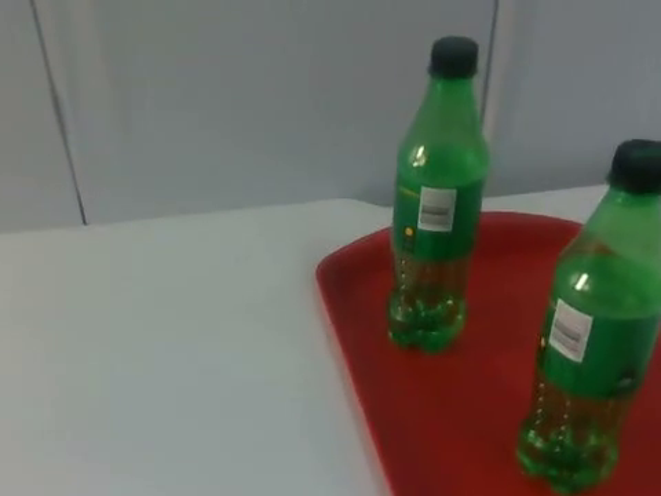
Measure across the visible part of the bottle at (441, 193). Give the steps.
Physical size ≈ 5.8 cm
Opposite edges: (395, 186), (481, 199)
Apparent size = √((481 - 395)² + (199 - 186)²) = 87 px
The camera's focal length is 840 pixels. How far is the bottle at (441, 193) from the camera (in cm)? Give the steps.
Depth = focal length · physical size / apparent size = 840 · 5.8 / 87 = 56.0 cm
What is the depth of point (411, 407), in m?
0.623
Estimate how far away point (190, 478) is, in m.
0.587
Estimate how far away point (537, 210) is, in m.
0.816
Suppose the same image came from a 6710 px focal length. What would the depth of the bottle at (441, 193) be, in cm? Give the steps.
Depth = focal length · physical size / apparent size = 6710 · 5.8 / 87 = 447.3 cm
